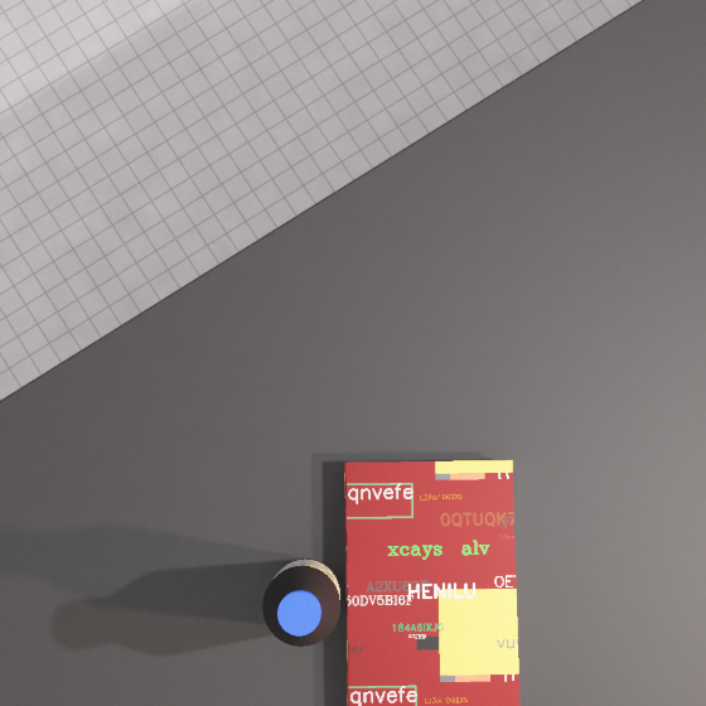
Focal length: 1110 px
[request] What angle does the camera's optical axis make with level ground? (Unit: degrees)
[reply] 82
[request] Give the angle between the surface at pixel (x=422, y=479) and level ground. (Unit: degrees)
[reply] 0
